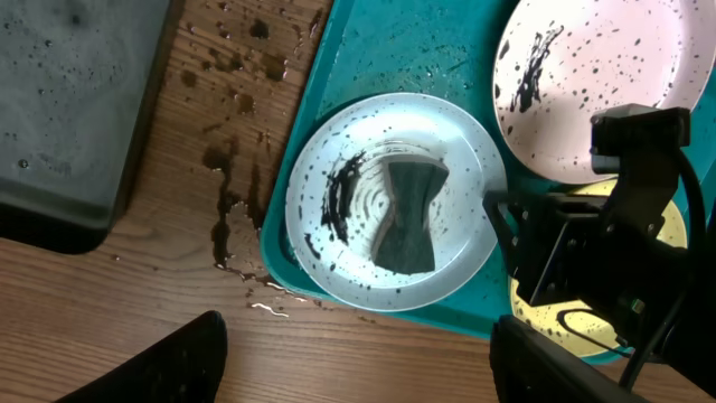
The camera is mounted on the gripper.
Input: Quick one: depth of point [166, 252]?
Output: Around 29.9 cm.
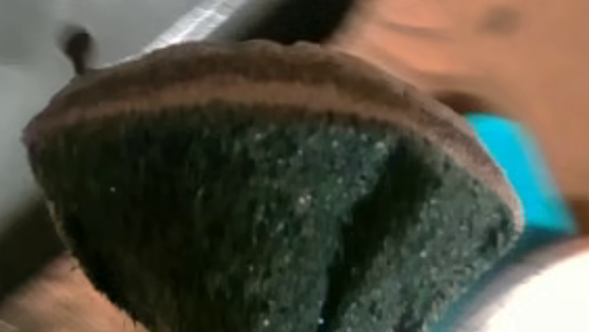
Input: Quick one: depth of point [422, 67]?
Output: Around 29.1 cm.
